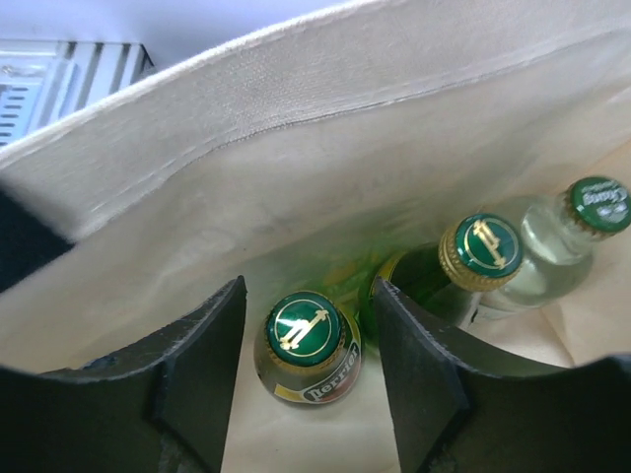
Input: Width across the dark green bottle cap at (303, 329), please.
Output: I'd estimate 1.0 inches.
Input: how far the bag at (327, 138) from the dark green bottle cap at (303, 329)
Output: Just about 2.4 inches.
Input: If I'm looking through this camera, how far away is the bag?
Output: It's about 4.3 inches away.
